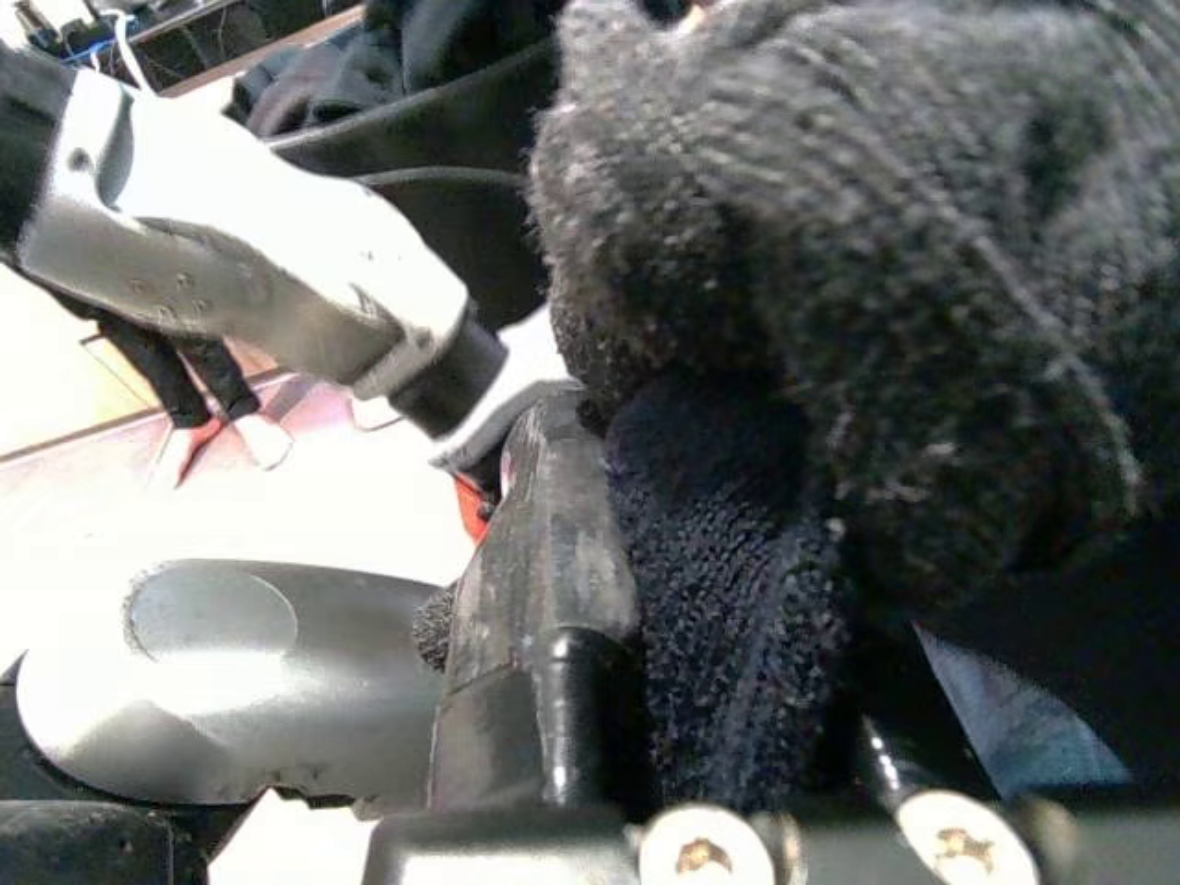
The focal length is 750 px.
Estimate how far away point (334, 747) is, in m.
0.263
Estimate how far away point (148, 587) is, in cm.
25.7
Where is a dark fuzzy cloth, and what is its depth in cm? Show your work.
Position in the image: (731, 542)
Endpoints: (640, 606), (838, 575)
Size in pixels = √((838 - 640)² + (606 - 575)²) = 200 px
Real size ≈ 1.5 cm
Distance from the camera = focal length × real size / size in pixels = 750 × 1.5 / 200 = 5.6 cm
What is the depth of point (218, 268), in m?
0.209
